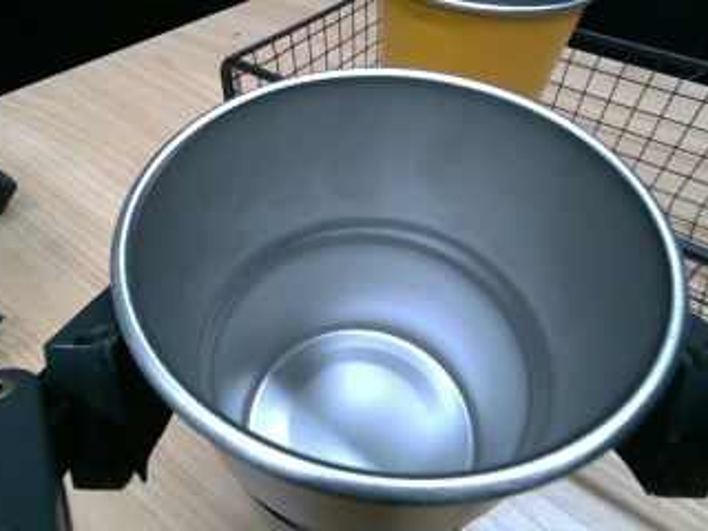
point x=310, y=439 observed depth ... 11 centimeters
the cup at x=399, y=299 camera depth ... 12 centimeters
camera depth of point x=514, y=253 ... 10 centimeters
3D distance between point x=514, y=253 and the cup at x=399, y=299 ... 3 centimeters
spatial distance point x=503, y=120 to point x=45, y=290 ... 21 centimeters
